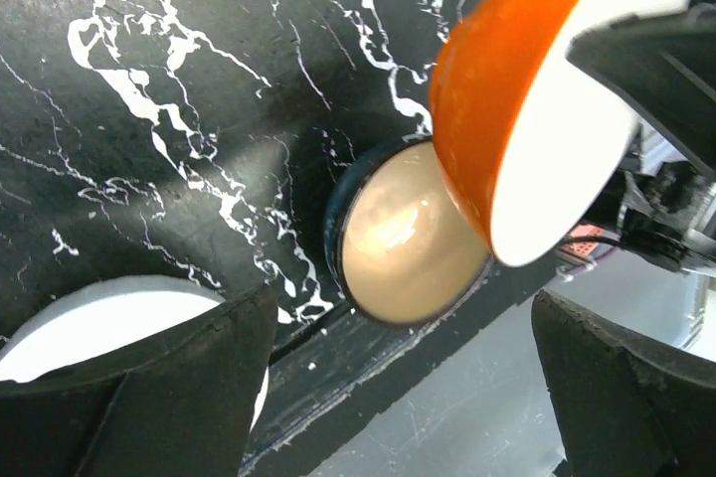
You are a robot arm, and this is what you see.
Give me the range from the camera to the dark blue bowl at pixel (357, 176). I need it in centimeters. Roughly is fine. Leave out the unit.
23
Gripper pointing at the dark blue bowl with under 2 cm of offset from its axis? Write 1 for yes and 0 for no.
0
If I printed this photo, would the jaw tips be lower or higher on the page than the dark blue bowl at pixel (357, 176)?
lower
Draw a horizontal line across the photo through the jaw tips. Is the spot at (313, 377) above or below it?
below
